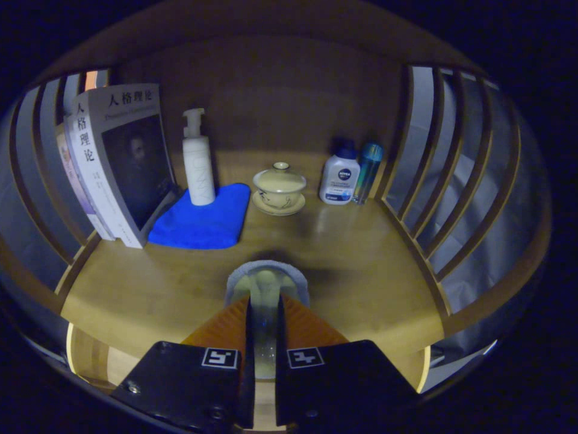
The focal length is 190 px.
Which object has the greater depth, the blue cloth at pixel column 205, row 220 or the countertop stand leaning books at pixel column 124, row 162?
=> the blue cloth
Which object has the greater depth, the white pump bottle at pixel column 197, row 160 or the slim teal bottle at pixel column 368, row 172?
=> the slim teal bottle
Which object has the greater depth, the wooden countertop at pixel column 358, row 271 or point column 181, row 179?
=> point column 181, row 179
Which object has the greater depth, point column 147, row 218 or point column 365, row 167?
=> point column 365, row 167
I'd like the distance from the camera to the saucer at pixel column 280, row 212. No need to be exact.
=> about 12 in
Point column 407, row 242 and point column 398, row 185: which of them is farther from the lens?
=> point column 398, row 185
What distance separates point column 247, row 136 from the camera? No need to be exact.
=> about 11 in
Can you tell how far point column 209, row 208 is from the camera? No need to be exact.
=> about 11 in
